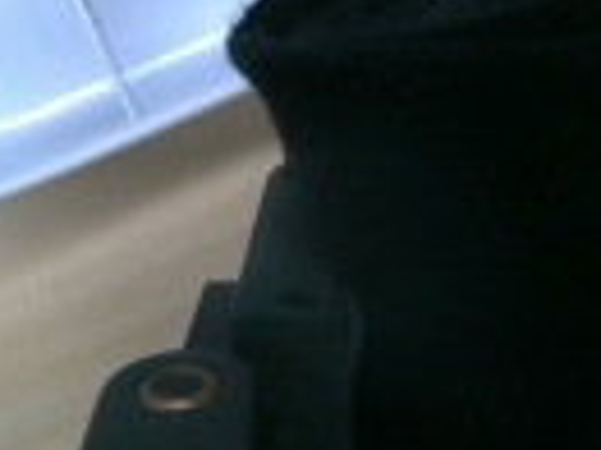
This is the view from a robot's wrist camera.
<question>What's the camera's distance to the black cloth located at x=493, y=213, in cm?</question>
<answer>roughly 7.9 centimeters</answer>
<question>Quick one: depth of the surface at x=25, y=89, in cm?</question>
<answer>roughly 24.9 centimeters</answer>
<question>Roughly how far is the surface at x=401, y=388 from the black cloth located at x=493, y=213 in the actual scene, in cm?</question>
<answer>roughly 1.7 centimeters</answer>
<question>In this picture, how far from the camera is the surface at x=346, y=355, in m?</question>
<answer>roughly 0.081 meters</answer>
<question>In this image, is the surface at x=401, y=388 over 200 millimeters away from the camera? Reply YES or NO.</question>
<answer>NO</answer>
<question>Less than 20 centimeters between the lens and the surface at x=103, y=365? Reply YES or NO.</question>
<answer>NO</answer>
